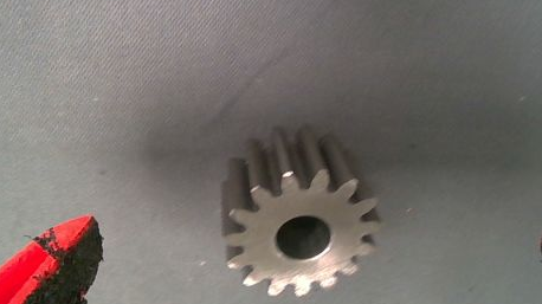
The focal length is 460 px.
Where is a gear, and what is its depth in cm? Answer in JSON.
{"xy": [298, 211], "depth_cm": 11.9}
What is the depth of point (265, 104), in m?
0.13
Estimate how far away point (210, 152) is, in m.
0.14
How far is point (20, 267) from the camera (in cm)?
7.5
